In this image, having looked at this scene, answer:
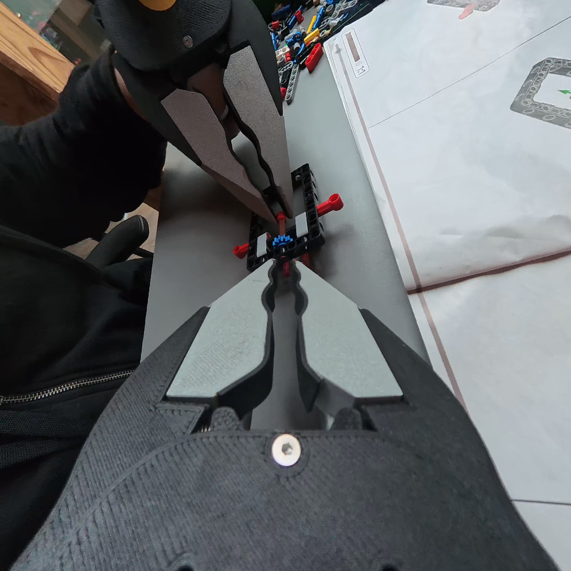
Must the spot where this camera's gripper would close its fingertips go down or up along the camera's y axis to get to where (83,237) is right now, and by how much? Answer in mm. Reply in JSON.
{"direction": "up", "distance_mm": 52}

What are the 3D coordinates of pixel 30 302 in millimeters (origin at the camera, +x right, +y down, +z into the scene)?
(-248, 17, 234)

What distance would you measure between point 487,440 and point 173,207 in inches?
13.51

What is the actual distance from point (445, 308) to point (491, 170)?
7.5cm

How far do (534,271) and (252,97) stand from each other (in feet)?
0.575

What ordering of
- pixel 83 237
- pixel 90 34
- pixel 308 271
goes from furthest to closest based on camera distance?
pixel 90 34, pixel 83 237, pixel 308 271

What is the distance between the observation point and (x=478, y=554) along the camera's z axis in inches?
1.49

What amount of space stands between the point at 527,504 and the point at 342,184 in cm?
18.3

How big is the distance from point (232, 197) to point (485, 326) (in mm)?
226

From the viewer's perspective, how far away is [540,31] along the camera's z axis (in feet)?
0.436

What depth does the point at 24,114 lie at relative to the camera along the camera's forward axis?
62.7 centimetres

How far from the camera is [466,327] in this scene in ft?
0.361

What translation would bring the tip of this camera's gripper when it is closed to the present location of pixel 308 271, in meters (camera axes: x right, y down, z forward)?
(0.012, 0.007, -0.032)

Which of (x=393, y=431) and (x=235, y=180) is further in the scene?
(x=235, y=180)

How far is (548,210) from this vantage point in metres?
0.104

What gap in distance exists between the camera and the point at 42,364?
8.83 inches

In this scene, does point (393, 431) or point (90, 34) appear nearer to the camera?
point (393, 431)

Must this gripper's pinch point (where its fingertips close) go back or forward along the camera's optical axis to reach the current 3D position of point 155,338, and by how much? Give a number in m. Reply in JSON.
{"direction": "forward", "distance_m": 0.085}

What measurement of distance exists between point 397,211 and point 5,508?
0.332m

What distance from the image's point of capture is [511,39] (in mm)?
141

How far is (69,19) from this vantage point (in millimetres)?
2806

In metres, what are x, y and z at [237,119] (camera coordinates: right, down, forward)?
(-0.031, -0.107, 0.155)

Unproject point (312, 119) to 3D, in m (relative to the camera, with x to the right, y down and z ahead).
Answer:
(0.024, -0.149, 0.215)

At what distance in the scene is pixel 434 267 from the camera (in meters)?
0.118

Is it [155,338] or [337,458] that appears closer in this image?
[337,458]

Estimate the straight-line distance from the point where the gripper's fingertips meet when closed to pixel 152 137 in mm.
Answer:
227

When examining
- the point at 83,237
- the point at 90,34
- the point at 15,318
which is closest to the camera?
the point at 15,318
